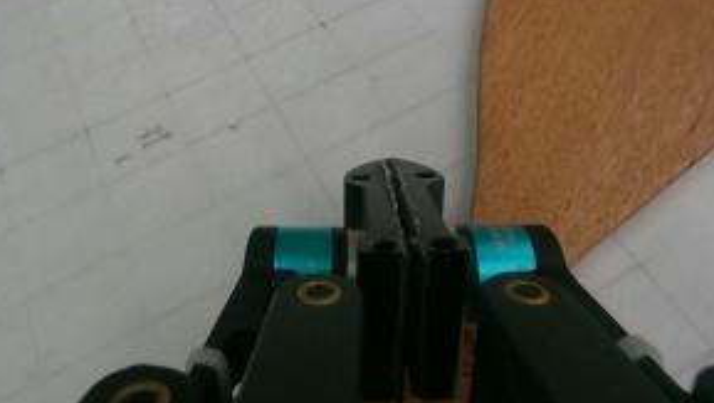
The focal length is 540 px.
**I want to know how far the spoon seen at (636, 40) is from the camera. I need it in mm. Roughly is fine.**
The z-distance from the camera to the spoon seen at (636, 40) is 137 millimeters.

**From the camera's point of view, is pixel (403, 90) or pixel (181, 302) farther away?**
Between pixel (181, 302) and pixel (403, 90), the one lying at greater depth is pixel (403, 90).

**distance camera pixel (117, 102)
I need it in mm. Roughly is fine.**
Seen from the camera, pixel (117, 102) lies at a depth of 138 millimeters.

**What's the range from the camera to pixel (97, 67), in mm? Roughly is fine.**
In this image, the depth of pixel (97, 67) is roughly 144 millimeters.

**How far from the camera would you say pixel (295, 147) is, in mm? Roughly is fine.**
The depth at pixel (295, 147) is 130 millimeters.

